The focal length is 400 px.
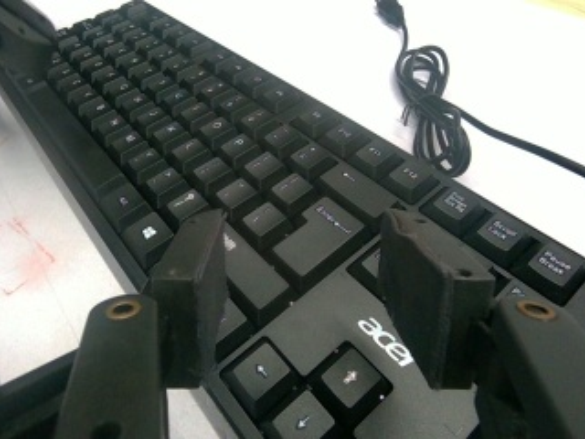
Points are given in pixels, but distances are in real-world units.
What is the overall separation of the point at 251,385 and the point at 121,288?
77 millimetres

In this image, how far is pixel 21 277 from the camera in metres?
0.166

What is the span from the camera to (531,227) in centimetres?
15.4

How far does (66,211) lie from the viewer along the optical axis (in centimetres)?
19.1

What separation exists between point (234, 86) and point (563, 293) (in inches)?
7.19

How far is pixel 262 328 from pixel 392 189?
3.15 inches

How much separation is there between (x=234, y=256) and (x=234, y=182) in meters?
0.038

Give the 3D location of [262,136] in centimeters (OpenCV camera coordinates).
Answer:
(-1.5, -4.1, 19.5)

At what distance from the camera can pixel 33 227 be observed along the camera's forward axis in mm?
185

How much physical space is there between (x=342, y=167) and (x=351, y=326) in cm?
7.1

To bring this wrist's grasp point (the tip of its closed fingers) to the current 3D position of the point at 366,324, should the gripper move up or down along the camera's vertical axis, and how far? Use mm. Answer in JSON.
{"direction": "down", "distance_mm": 28}

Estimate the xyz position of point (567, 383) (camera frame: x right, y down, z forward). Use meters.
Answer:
(0.036, 0.021, 0.054)

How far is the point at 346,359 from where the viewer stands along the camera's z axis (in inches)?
4.81

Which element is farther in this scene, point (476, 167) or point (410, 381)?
point (476, 167)

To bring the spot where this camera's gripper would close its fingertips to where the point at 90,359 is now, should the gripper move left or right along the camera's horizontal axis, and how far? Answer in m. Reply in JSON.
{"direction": "left", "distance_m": 0.031}

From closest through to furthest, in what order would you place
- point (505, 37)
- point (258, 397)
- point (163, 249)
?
1. point (258, 397)
2. point (163, 249)
3. point (505, 37)

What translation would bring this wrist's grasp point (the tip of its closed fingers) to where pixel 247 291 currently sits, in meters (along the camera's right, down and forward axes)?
(-0.018, 0.019, 0.025)

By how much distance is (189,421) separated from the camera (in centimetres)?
12.9

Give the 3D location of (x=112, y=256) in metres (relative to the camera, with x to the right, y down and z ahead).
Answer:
(-0.080, 0.017, 0.171)

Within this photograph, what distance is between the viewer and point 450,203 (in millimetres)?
158

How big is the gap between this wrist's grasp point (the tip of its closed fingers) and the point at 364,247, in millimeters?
46

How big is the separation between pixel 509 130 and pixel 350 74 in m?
0.102

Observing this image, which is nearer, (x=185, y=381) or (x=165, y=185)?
(x=185, y=381)

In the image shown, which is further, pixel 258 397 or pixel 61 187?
pixel 61 187

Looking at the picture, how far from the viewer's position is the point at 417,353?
83 mm

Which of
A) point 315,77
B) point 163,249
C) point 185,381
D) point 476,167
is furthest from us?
point 315,77

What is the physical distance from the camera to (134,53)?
25.1 cm
